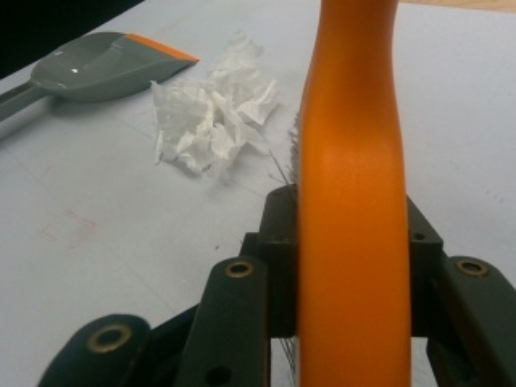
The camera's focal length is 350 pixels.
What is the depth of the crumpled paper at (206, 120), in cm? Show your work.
Real span ≈ 11.9 cm
Edge pixels: (155, 149), (277, 82)
Apparent span = √((277 − 155)² + (149 − 82)²) = 139 px
Depth = focal length × real span ÷ apparent span = 350 × 11.9 ÷ 139 = 30.0 cm
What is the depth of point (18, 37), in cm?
51.7
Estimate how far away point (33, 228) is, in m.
0.276
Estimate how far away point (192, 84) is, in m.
0.276
